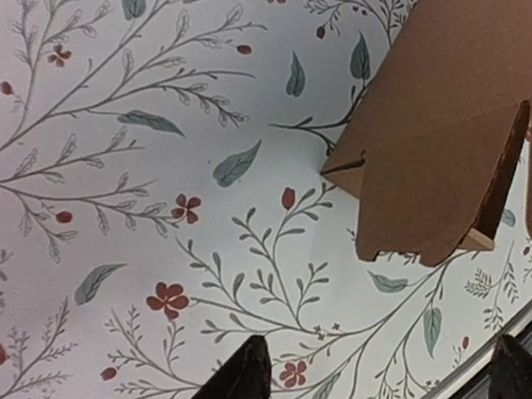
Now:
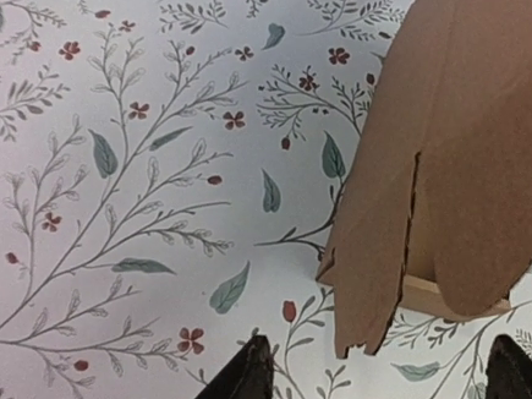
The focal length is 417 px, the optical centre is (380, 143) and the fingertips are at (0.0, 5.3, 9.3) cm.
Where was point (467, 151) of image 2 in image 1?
out of view
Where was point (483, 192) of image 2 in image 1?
out of view
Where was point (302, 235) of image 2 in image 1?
[317, 126]
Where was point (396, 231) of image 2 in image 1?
[482, 161]
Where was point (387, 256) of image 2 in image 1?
[462, 180]
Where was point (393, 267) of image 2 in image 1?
[471, 192]
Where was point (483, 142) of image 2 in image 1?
out of view
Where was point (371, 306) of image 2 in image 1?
[429, 221]
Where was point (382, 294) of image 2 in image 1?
[448, 213]
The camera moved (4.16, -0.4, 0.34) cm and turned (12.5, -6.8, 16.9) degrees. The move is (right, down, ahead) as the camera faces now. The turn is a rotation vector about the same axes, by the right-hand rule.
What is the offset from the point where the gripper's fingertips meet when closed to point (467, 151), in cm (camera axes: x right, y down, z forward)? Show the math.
Match in image 1: out of view, so can't triangulate
Estimated depth ~ 7.9 cm
Right of the camera = (x - centre x) * depth / focal length = (467 - 380) * 7.9 / 417 = 1.6 cm
Down from the camera = (y - centre y) * depth / focal length = (151 - 143) * 7.9 / 417 = 0.2 cm
From the fingertips = (right, down, depth) - fingertips = (1.6, 0.2, 7.9) - (0.0, 5.3, 9.3) = (1.6, -5.1, -1.4) cm
Between the fingers? no
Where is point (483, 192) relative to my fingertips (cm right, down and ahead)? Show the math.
Match in image 1: out of view, so can't triangulate
Estimated depth ~ 7.3 cm
Right of the camera = (x - centre x) * depth / focal length = (483 - 380) * 7.3 / 417 = 1.8 cm
Down from the camera = (y - centre y) * depth / focal length = (192 - 143) * 7.3 / 417 = 0.9 cm
From the fingertips = (right, down, depth) - fingertips = (1.8, 0.9, 7.3) - (0.0, 5.3, 9.3) = (1.8, -4.4, -2.0) cm
Between the fingers? no
